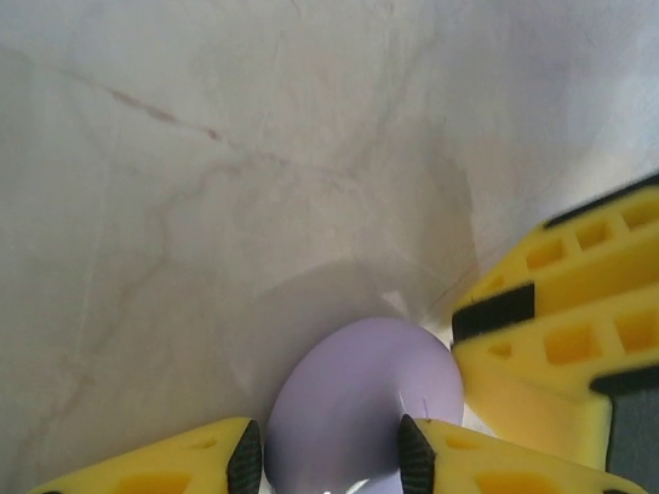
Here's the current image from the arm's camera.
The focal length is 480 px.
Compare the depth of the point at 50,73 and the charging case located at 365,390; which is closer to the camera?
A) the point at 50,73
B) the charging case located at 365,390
A)

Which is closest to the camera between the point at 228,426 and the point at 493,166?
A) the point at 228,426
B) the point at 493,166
A)

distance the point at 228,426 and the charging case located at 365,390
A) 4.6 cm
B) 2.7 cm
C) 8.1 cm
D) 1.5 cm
B)

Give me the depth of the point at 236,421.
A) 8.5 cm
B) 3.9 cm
A)

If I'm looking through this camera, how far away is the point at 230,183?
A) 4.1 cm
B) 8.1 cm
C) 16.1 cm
B)

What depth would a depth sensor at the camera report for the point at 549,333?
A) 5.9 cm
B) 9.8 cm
B)

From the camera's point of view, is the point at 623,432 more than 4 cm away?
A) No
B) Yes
B)

